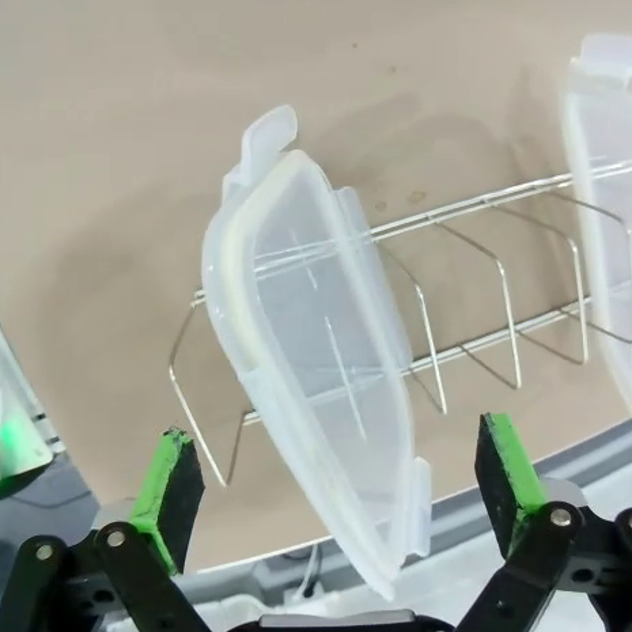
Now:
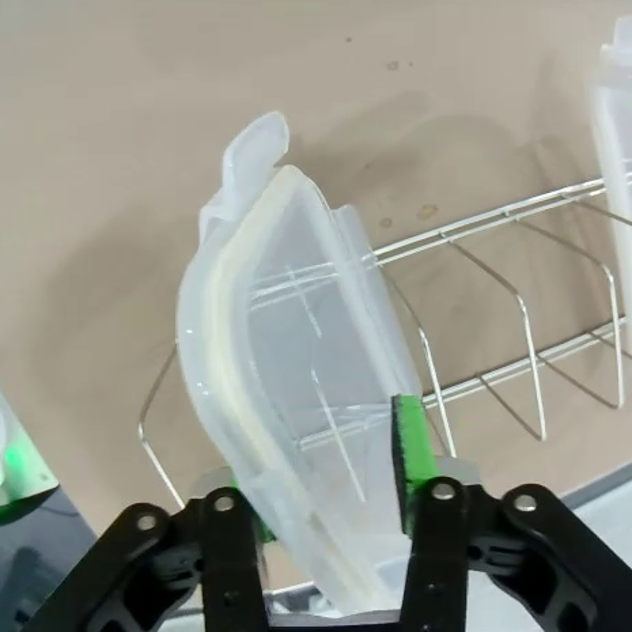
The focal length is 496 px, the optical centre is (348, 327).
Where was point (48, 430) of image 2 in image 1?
[58, 394]
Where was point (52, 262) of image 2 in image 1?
[74, 233]
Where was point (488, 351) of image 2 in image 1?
[467, 323]
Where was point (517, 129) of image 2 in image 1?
[496, 129]
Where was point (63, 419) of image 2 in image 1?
[74, 383]
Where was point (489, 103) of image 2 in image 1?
[473, 105]
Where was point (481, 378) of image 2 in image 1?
[463, 347]
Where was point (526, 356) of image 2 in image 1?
[503, 327]
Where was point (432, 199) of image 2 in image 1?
[421, 186]
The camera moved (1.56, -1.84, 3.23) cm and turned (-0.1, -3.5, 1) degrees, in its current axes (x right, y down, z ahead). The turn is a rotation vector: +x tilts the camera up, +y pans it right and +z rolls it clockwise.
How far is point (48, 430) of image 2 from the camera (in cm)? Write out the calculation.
Same point in image 1: (58, 394)
Lens distortion: too large to triangulate
Depth by eye ~ 27.5 cm
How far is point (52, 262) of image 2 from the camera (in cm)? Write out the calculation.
Same point in image 1: (74, 233)
Lens distortion: too large to triangulate
Depth by eye ~ 24.3 cm
